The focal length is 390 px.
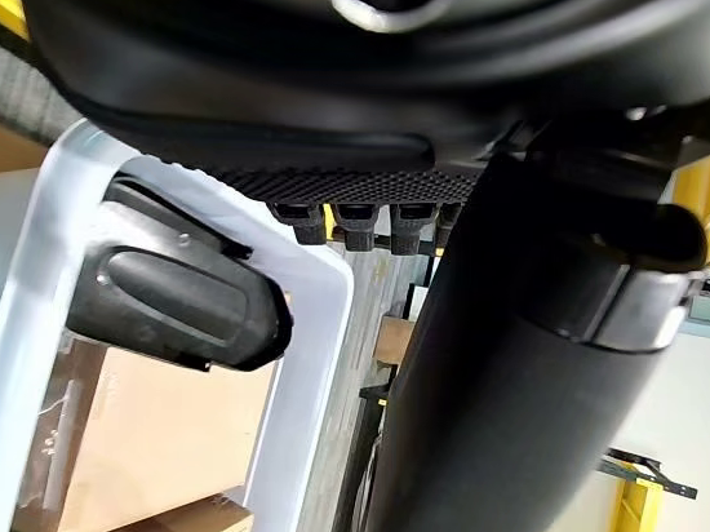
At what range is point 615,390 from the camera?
71mm

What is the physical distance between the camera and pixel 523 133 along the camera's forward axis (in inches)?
2.38

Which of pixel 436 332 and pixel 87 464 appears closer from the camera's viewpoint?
pixel 436 332

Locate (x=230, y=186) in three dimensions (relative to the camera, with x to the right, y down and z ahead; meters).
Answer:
(-0.029, -0.018, 0.096)

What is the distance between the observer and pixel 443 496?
84 millimetres

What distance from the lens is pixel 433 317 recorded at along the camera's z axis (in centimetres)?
8.9

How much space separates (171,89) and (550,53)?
51 millimetres

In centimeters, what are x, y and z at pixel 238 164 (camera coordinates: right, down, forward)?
(-2.0, -1.7, 7.0)

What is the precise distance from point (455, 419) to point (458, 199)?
5.3cm

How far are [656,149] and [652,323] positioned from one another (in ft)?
0.10

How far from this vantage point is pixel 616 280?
6.1cm

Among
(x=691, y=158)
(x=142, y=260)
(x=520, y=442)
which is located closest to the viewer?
(x=691, y=158)

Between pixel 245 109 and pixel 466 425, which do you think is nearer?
pixel 245 109

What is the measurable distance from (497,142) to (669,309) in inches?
1.59

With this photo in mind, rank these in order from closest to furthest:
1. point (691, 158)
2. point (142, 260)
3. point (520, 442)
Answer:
1. point (691, 158)
2. point (520, 442)
3. point (142, 260)

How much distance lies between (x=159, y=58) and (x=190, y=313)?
0.40 metres

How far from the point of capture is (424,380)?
9.1 cm

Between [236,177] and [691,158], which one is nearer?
[691,158]

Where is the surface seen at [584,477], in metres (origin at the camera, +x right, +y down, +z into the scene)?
(0.051, 0.047, 0.082)

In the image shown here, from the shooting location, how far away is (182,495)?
48.0 cm

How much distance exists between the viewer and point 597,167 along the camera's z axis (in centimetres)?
6.1

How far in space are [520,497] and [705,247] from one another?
0.06m

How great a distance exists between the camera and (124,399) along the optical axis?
0.40m
